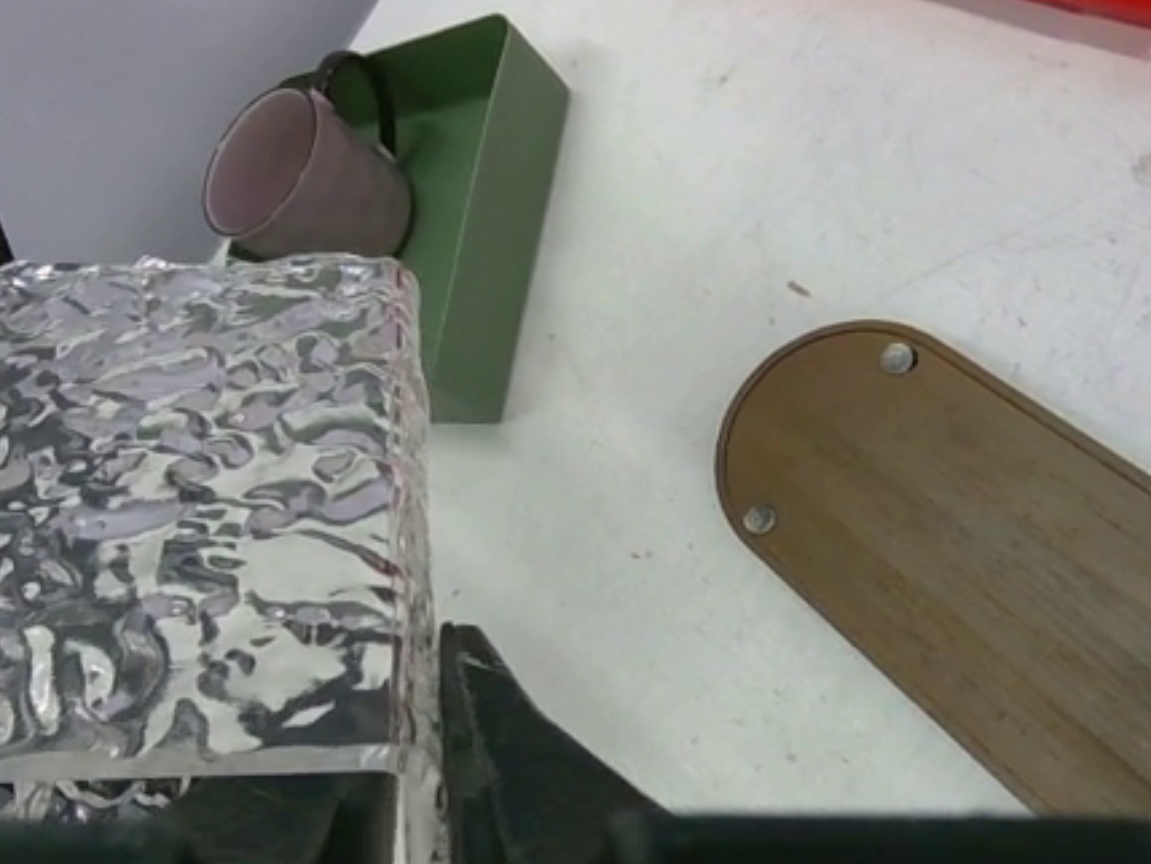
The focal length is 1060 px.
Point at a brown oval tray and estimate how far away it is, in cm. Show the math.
Location: (1090, 631)
Endpoints: (925, 708), (1095, 444)
Apparent size = √((1095 - 925)² + (708 - 444)²) = 314 px
True size ≈ 10.0 cm
Depth = focal length × true size / apparent size = 1060 × 10.0 / 314 = 33.8 cm
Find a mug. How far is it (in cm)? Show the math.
Location: (296, 183)
Endpoints: (214, 157), (394, 153)
Apparent size = √((394 - 214)² + (157 - 153)²) = 180 px
True size ≈ 10.1 cm
Depth = focal length × true size / apparent size = 1060 × 10.1 / 180 = 59.5 cm
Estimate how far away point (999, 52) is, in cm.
41.7
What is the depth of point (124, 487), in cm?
12.3
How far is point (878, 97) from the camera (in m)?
0.445
